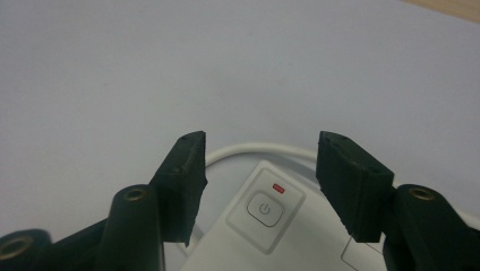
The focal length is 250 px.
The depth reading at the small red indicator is 13.4 cm.
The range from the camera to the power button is 12.9 cm.
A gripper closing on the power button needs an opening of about 1.7 cm.
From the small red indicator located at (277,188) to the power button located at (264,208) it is 1.3 cm.
